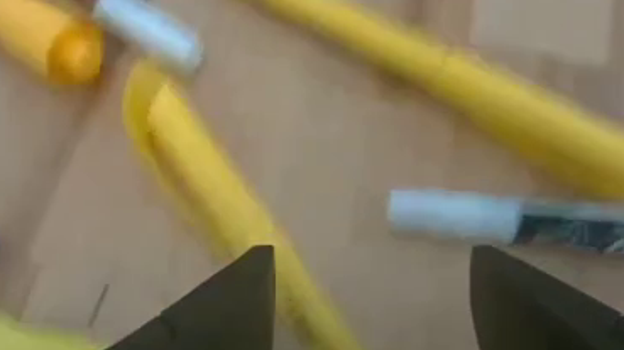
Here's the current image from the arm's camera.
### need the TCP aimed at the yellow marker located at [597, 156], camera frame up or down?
For pointing at the yellow marker located at [597, 156], the required shift in the wrist image is up.

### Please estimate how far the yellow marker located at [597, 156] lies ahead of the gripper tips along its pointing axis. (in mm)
Measured along the approach axis, the fingertips are short of the yellow marker located at [597, 156] by 27mm.

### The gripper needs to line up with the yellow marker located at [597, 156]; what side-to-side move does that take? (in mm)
Measured sideways from the fingers, the position of the yellow marker located at [597, 156] is 54mm right.

